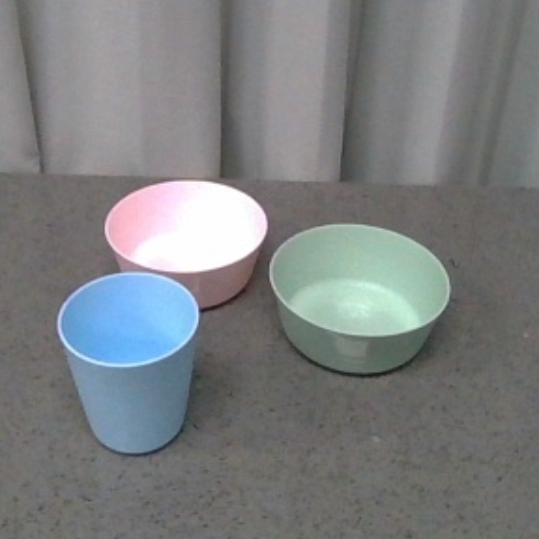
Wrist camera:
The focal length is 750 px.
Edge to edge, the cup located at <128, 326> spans 6.9 centimeters.
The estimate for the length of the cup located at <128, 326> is 10.1 centimeters.
